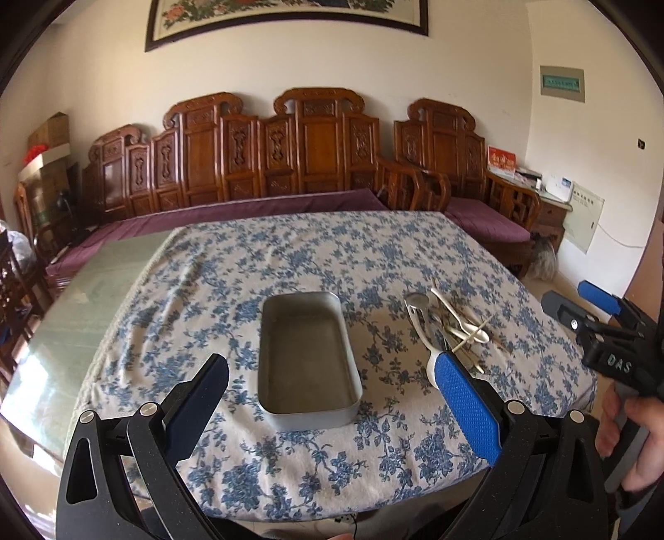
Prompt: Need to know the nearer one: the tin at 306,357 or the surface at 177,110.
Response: the tin at 306,357

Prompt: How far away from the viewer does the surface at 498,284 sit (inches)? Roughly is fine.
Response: ~21 in

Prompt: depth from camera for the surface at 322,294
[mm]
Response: ~421 mm

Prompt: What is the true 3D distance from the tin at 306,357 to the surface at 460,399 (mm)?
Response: ~312 mm

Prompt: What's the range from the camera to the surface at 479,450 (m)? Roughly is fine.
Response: ~0.06 m

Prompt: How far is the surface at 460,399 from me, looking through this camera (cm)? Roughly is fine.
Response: ~9 cm

